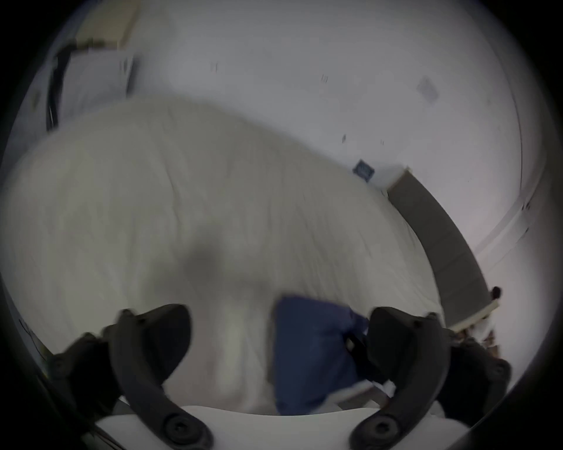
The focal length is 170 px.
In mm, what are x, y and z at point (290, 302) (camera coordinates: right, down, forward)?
(13, 119, 243)

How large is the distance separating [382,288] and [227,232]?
0.450 m

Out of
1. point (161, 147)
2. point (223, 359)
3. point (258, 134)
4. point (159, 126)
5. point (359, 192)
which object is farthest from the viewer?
point (359, 192)

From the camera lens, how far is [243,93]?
0.790 metres

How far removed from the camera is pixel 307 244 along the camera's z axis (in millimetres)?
359

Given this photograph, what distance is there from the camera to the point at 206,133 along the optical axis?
439mm

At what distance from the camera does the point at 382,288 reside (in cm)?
41.2

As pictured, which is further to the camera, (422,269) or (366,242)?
(422,269)

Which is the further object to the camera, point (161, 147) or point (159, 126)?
point (159, 126)

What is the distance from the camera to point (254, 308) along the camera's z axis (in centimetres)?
22.1

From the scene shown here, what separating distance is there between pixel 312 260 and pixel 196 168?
0.323 meters

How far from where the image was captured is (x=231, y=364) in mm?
156

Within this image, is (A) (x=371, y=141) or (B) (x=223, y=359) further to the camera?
(A) (x=371, y=141)

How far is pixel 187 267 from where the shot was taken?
0.671 ft

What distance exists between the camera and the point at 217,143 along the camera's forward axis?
42.9 centimetres

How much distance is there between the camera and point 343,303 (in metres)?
0.311

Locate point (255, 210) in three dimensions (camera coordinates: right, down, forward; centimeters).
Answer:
(-5.5, -3.2, 34.1)

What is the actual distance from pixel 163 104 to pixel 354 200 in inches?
36.39

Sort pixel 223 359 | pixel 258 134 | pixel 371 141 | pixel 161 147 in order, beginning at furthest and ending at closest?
pixel 371 141, pixel 258 134, pixel 161 147, pixel 223 359

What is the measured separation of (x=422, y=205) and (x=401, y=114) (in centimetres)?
67.0

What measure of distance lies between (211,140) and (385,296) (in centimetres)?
68.8

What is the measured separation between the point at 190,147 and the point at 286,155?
0.368 metres

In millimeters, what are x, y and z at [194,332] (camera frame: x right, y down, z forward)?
(-108, 131, 160)
